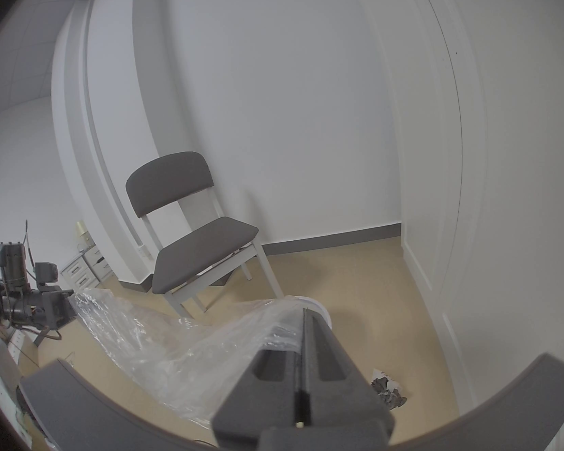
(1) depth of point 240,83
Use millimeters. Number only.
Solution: 752
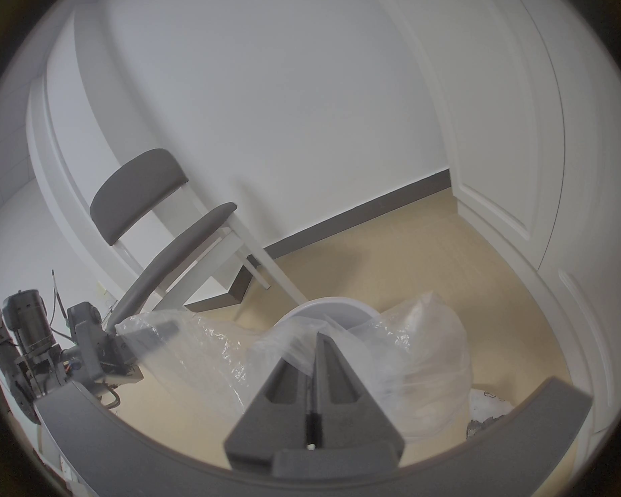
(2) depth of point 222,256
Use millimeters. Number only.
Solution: 342
